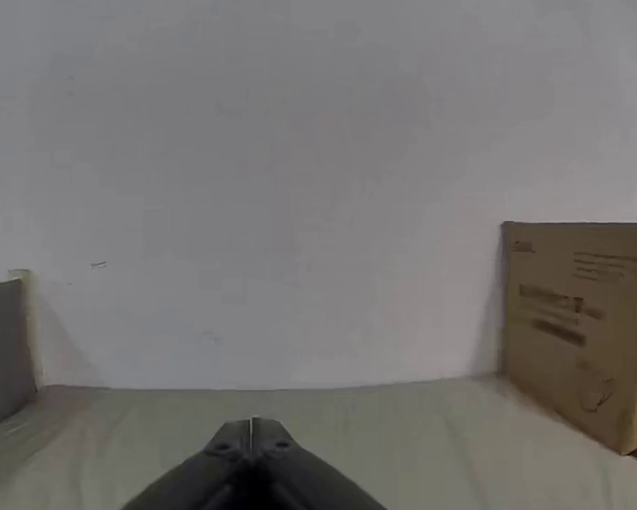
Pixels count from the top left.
- Report the depth value at the point at column 356, row 359.
A: 53.1cm B: 114.7cm C: 24.5cm
- B
- Which is at less depth: the point at column 460, row 480 or the point at column 387, row 281?
A: the point at column 387, row 281 B: the point at column 460, row 480
- B
- How far is the point at column 29, row 241 located from the point at column 474, row 160?
A: 39.8cm B: 142.3cm C: 21.0cm D: 75.2cm
- B
- Say the depth of the point at column 29, row 241.
A: 96.5cm B: 184.6cm
- A
